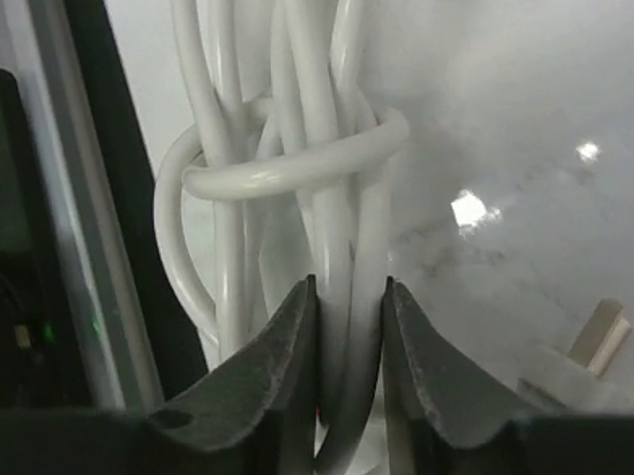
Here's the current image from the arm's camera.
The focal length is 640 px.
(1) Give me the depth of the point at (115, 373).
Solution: Close to 210 mm.
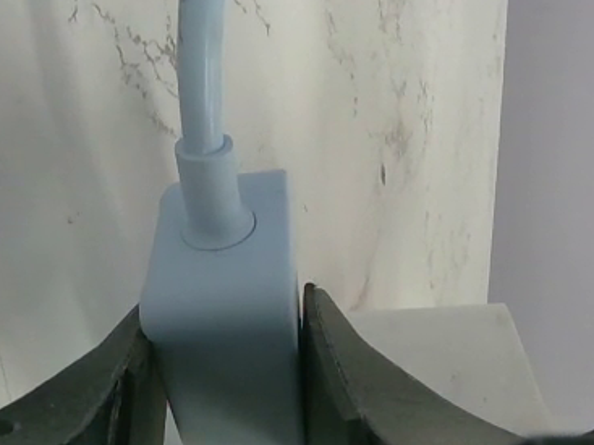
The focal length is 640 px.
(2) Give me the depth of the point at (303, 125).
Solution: Close to 259 mm.
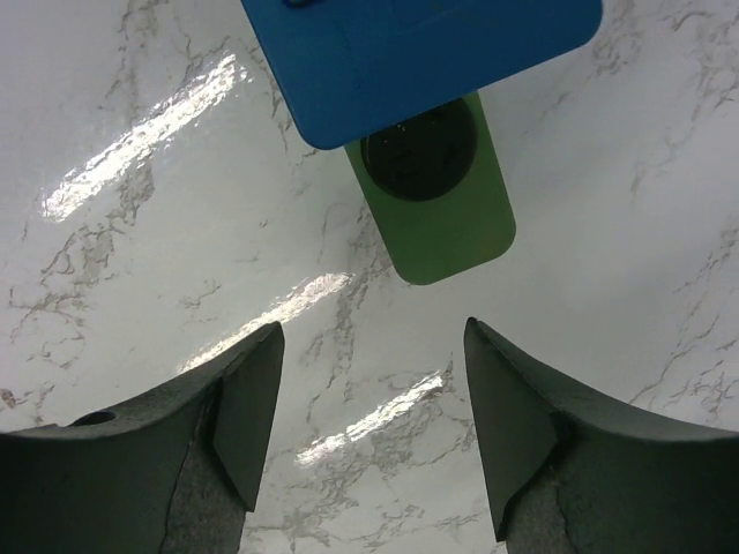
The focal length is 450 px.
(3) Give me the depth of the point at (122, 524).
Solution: Close to 61 mm.
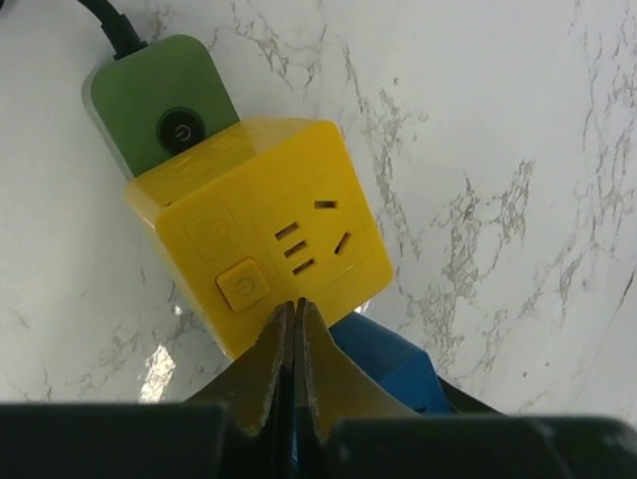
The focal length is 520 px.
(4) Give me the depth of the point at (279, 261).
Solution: Close to 149 mm.
